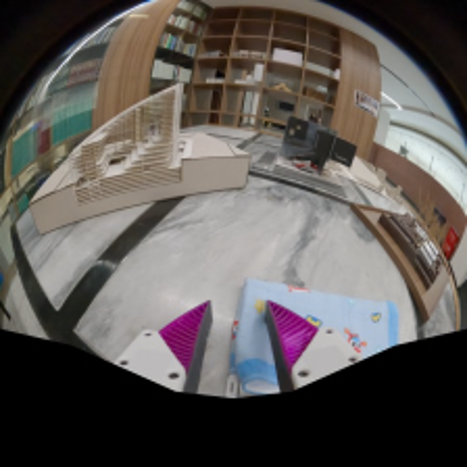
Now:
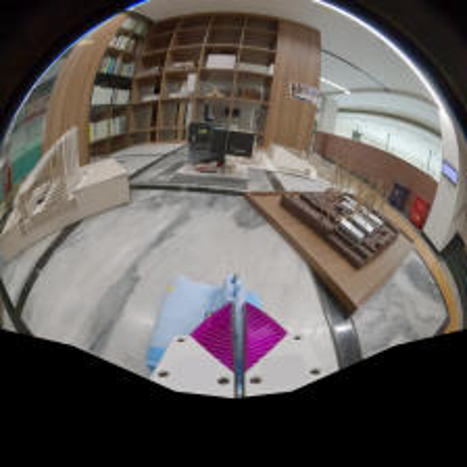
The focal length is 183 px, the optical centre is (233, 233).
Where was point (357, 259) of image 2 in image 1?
[428, 281]
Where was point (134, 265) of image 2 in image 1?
[291, 268]
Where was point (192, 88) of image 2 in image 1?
[260, 78]
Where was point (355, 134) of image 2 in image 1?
[403, 150]
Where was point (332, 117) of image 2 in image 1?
[384, 129]
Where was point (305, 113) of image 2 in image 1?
[367, 123]
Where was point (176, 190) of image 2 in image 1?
[287, 185]
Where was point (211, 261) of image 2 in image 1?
[355, 270]
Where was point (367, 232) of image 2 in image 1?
[433, 260]
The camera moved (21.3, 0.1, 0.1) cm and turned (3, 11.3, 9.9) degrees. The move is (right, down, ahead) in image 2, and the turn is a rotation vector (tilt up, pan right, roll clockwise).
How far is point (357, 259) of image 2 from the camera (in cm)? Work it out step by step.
Match in image 1: (428, 281)
Lens distortion: too large to triangulate
Estimated depth ≈ 30.9 cm
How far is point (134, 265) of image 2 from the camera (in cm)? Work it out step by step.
Match in image 1: (291, 268)
Lens distortion: too large to triangulate
Estimated depth ≈ 27.4 cm
